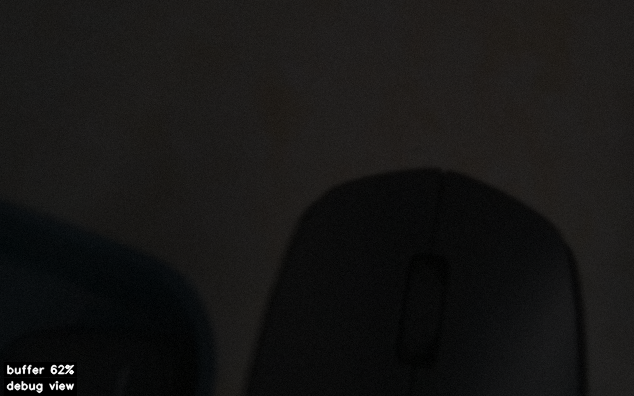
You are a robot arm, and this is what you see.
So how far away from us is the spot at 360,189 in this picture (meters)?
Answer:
About 0.089 metres from the camera.
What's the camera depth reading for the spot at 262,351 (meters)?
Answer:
It's roughly 0.084 metres from the lens.
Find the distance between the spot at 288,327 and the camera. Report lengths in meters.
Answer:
Its depth is about 0.084 metres.
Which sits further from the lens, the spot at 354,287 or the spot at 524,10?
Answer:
The more distant is the spot at 524,10.
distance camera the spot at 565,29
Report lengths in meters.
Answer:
Roughly 0.357 metres from the viewpoint.
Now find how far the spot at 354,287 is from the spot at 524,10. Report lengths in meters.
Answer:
Roughly 0.348 metres.
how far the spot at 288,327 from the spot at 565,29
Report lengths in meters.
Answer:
It comes to 0.361 metres.
